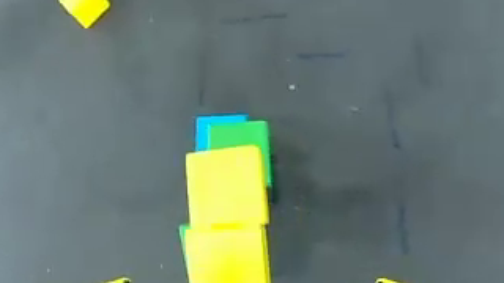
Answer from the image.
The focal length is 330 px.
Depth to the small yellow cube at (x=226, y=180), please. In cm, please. 12.9 cm
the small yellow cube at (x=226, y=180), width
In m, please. 0.031 m
